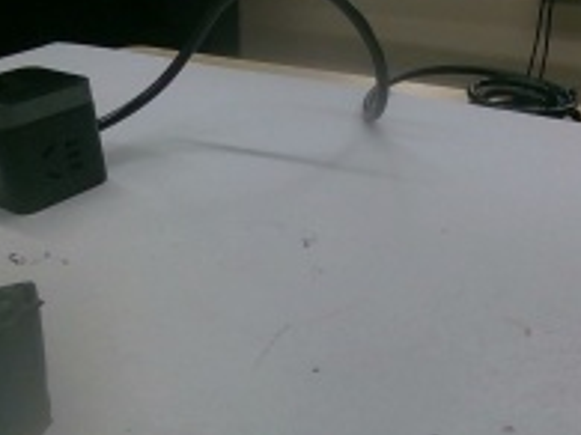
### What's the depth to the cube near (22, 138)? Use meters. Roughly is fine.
0.31 meters.

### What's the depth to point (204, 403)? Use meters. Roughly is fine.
0.20 meters.

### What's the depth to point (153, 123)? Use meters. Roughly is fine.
0.44 meters.

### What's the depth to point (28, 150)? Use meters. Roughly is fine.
0.31 meters.

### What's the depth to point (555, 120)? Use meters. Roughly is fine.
0.42 meters.

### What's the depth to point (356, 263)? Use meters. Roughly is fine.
0.27 meters.

